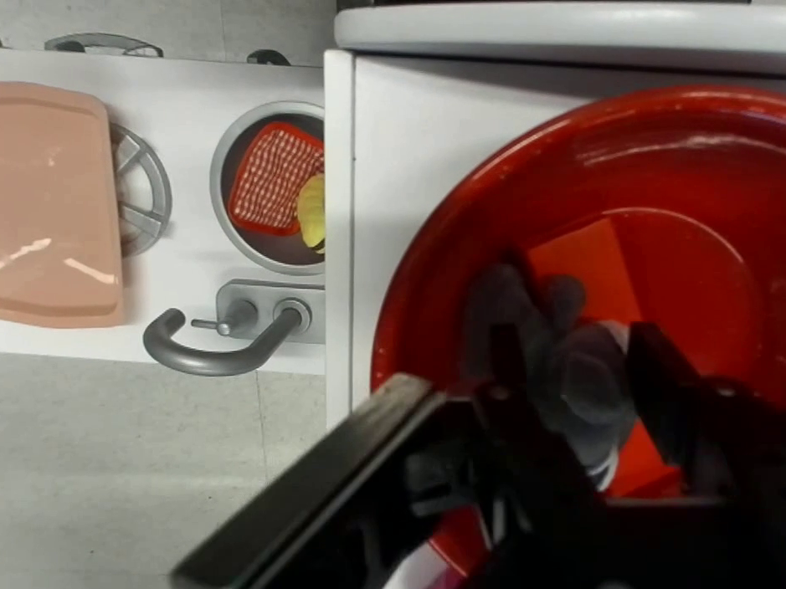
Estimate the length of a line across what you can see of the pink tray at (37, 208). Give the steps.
True size ≈ 22.6 cm
Edge pixels: (21, 83), (45, 325)
Apparent size = √((45 − 21)² + (325 − 83)²) = 243 px
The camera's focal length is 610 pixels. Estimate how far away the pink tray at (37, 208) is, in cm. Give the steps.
Depth = focal length × true size ÷ apparent size = 610 × 22.6 ÷ 243 = 56.7 cm
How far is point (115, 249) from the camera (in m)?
0.580
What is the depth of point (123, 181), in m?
0.579
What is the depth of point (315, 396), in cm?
113.2
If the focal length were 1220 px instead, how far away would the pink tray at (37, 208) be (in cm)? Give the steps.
Depth = focal length × true size ÷ apparent size = 1220 × 22.6 ÷ 243 = 113.5 cm
